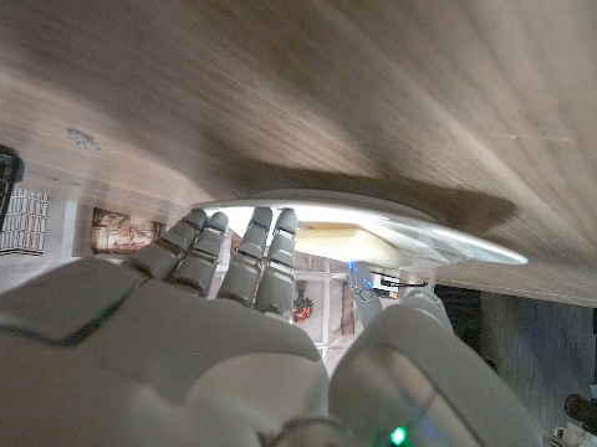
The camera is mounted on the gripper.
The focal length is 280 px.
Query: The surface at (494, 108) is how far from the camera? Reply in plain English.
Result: The camera's distance to the surface at (494, 108) comes out to 0.079 m.
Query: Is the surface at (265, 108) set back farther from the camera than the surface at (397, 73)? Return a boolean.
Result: True
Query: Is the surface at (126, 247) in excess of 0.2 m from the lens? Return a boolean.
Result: True
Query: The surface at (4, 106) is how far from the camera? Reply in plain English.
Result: The estimated depth of the surface at (4, 106) from the camera is 0.120 m.
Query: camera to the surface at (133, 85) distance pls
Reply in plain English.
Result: In camera coordinates, the surface at (133, 85) has a depth of 0.090 m.
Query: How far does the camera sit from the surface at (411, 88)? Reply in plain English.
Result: The surface at (411, 88) lies at roughly 0.076 m from the camera.
